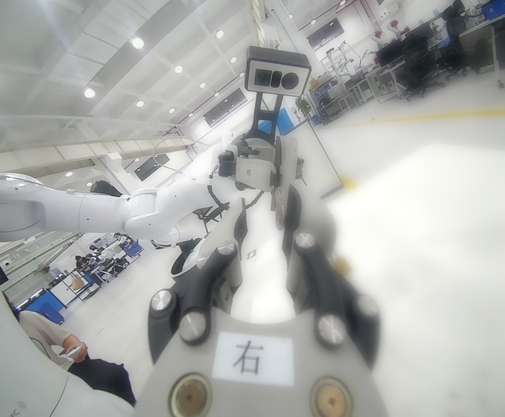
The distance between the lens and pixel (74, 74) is 3.30 metres.
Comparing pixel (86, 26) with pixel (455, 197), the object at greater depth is pixel (86, 26).
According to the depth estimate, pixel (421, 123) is 2.37 metres from the camera.
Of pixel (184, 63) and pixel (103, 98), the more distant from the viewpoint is pixel (184, 63).
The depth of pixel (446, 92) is 2.72 metres.
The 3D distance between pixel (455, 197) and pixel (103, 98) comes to 6.06 metres.
